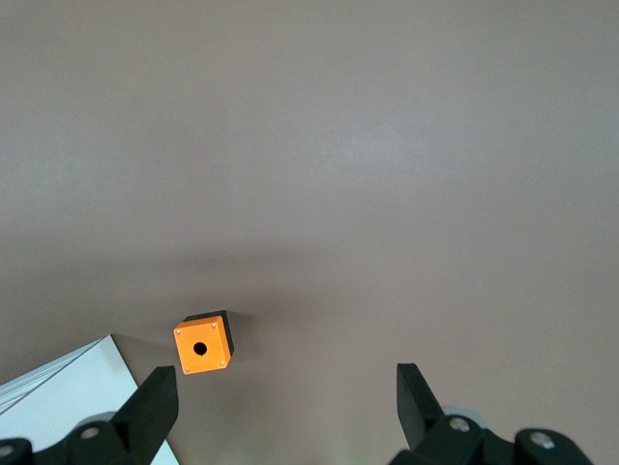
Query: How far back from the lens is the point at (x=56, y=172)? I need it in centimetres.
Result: approx. 62.4cm
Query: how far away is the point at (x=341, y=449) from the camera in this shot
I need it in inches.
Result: approx. 26.9in
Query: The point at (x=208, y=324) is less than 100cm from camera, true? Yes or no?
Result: yes
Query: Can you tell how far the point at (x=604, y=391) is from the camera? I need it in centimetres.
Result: approx. 66.3cm
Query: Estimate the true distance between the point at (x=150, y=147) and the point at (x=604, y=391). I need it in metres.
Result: approx. 0.897m
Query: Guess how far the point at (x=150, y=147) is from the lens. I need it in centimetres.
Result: approx. 61.9cm
